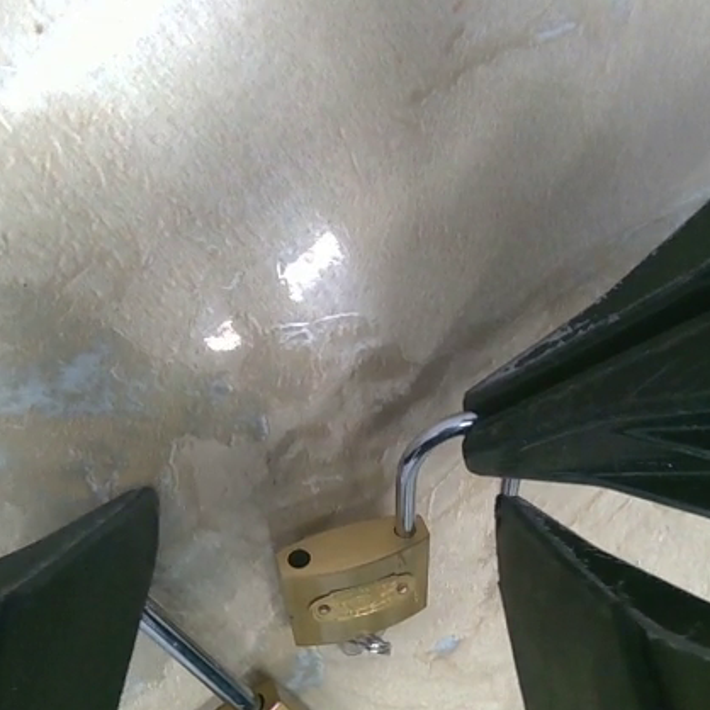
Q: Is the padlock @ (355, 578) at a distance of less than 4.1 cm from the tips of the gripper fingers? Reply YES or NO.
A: YES
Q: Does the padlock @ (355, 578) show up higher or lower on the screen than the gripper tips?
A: lower
